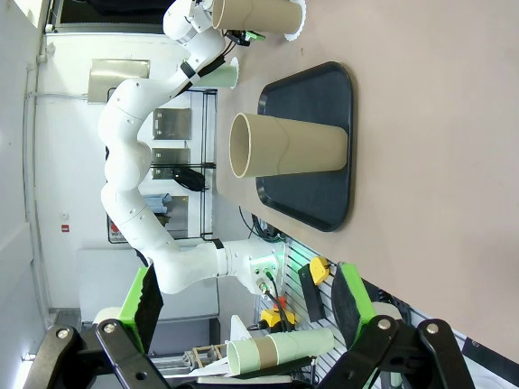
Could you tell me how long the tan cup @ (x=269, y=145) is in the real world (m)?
approximately 0.167 m
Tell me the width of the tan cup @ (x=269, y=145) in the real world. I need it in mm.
approximately 70 mm
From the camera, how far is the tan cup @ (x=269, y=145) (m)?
approximately 0.398 m
